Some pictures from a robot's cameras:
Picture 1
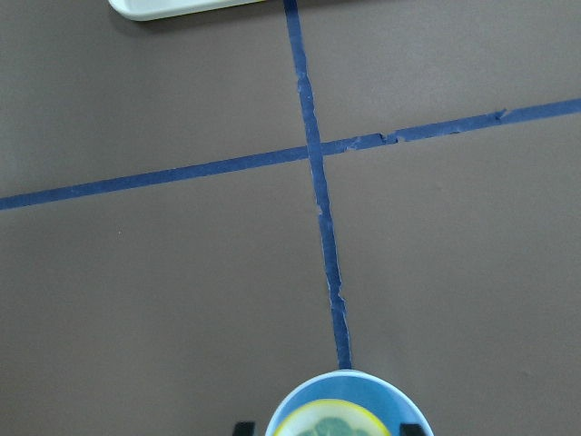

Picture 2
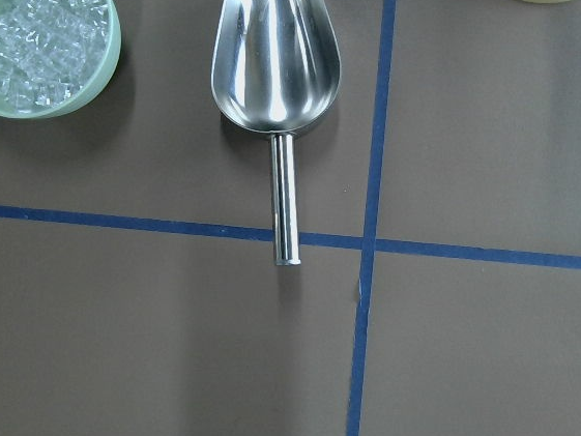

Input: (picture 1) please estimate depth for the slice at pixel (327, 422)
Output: 21.7cm.
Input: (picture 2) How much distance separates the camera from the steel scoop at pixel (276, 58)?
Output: 36.8cm.
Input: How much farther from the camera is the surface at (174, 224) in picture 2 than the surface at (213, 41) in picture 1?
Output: 6.4cm.
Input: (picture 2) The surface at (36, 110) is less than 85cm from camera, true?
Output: Yes.
